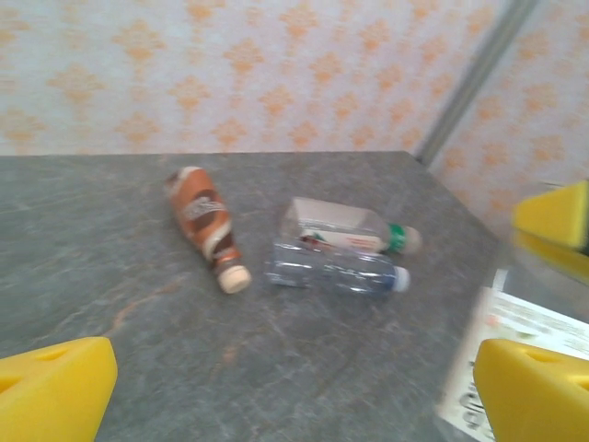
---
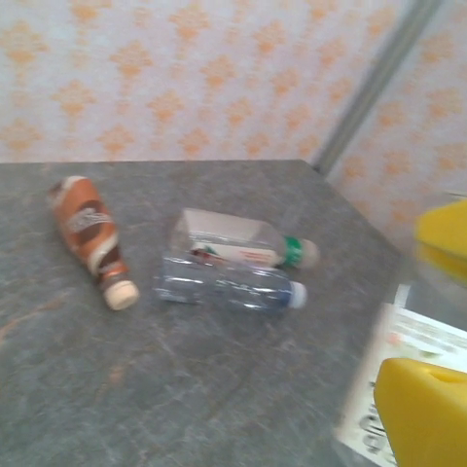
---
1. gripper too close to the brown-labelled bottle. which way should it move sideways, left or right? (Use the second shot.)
right
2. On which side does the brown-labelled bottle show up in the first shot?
left
